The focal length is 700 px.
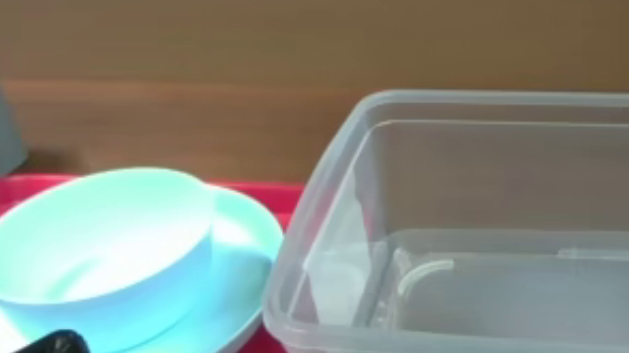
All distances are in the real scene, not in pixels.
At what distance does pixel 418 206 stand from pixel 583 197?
0.311 ft

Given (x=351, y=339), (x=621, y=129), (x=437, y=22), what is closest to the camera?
(x=351, y=339)

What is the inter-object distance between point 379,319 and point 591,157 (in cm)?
14.2

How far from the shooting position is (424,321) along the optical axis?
0.367m

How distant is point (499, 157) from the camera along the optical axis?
0.371m

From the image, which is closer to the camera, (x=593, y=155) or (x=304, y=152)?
(x=593, y=155)

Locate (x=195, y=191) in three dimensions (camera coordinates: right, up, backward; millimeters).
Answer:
(-66, -8, -419)

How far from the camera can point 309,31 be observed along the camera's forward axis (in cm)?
62.0

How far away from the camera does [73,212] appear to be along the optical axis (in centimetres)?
43.5

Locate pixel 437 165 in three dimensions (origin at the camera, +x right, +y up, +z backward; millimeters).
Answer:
(69, 6, -384)

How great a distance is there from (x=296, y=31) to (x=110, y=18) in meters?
0.180

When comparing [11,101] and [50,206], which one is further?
[11,101]

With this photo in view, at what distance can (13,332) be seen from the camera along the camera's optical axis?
397 millimetres

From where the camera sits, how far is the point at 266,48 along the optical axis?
642 mm

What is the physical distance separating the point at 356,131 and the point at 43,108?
1.376 ft

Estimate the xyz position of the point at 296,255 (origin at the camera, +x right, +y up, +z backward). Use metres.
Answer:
(-0.006, -0.029, -0.265)

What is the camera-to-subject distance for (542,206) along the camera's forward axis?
0.388 m

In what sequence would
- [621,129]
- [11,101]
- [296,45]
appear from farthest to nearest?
[11,101] > [296,45] > [621,129]

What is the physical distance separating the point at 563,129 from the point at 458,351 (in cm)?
17.9

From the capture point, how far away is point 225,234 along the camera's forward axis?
0.440 metres

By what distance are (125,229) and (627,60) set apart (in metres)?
0.411

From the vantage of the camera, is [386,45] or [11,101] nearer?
[386,45]

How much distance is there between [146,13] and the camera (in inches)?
25.90
